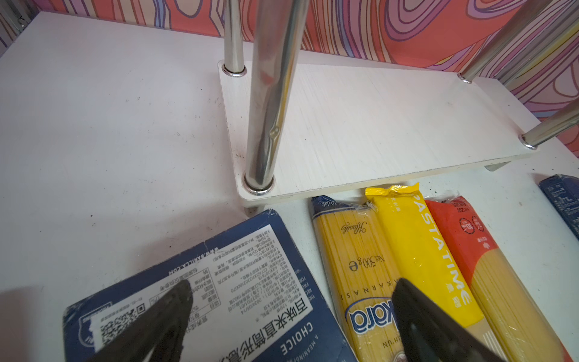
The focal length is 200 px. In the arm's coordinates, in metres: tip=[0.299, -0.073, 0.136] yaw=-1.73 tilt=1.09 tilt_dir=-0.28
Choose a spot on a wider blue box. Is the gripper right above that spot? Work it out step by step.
Wider blue box: pixel (262, 315)
Spot straight below the gripper: (271, 303)
Error right in the image ≈ -0.006 m
Error up in the image ≈ -0.007 m
Image right, in the arm's axes = (cos(yaw), sin(yaw)) = (cos(-1.73), sin(-1.73)) = (-0.159, -0.987)
Image up, in the arm's axes = (-sin(yaw), cos(yaw)) = (0.987, -0.159)
Move = error right × image right + error up × image up = -0.006 × (-0.159, -0.987) + (-0.007) × (0.987, -0.159) = (-0.006, 0.007) m
Target = tip + move = (0.299, -0.073) + (-0.006, 0.007) = (0.293, -0.066) m
Distance to move = √((-0.006)² + 0.007²) = 0.009 m
Lined up (within 0.02 m)? 0.009 < 0.02, so yes
